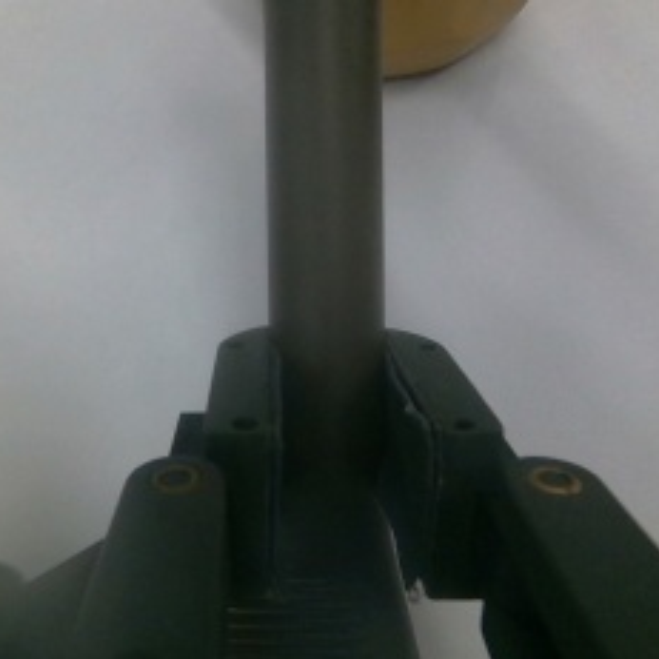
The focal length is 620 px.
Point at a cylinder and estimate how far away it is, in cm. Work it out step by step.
Position in the image: (323, 32)
Opposite edges: (268, 238), (380, 237)
Apparent size = √((380 − 268)² + (238 − 237)²) = 112 px
True size ≈ 1.6 cm
Depth = focal length × true size / apparent size = 620 × 1.6 / 112 = 8.9 cm
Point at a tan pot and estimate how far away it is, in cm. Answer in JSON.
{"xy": [437, 29], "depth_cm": 15.8}
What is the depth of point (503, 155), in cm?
16.9
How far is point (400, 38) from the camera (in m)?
0.16
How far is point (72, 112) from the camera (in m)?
0.18
